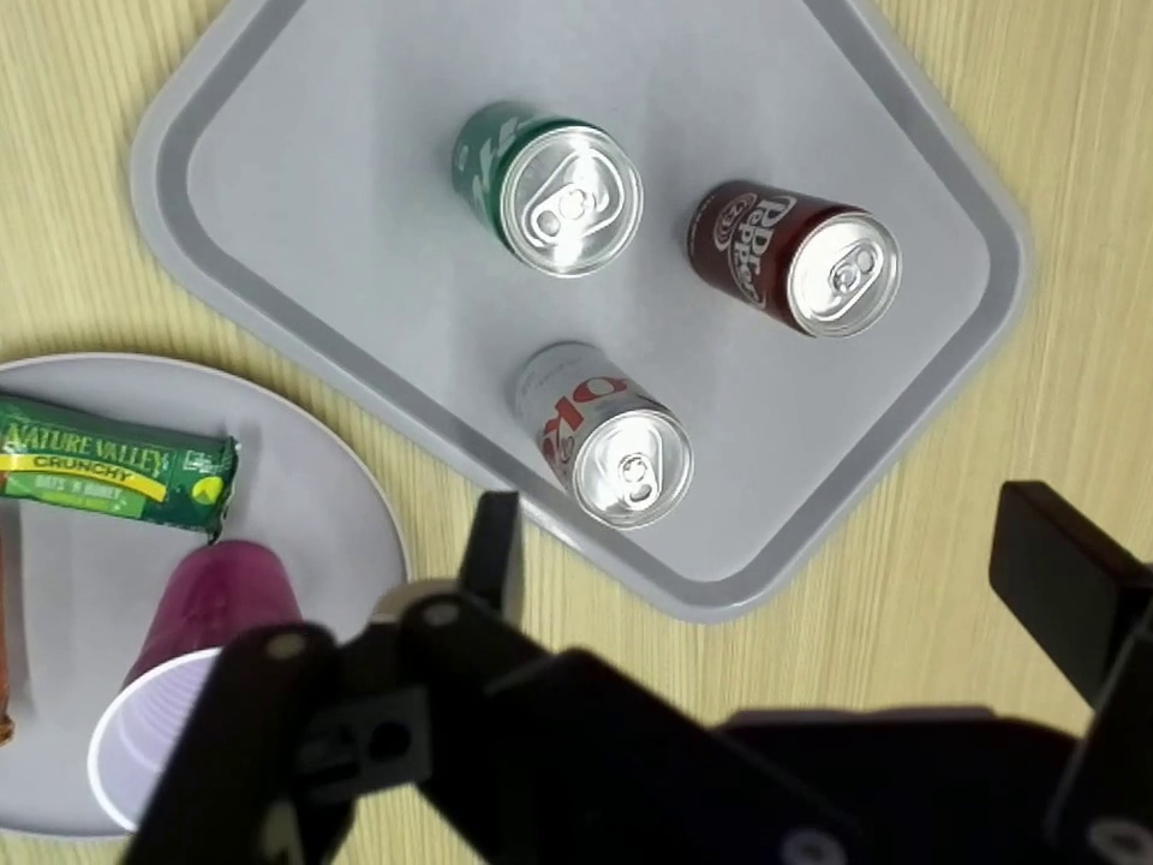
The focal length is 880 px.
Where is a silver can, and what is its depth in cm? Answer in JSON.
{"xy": [610, 436], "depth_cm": 36.3}
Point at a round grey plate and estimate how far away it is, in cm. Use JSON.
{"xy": [87, 560], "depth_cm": 41.6}
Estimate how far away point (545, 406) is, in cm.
40.2
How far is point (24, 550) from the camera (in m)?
0.41
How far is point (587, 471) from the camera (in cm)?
36.4
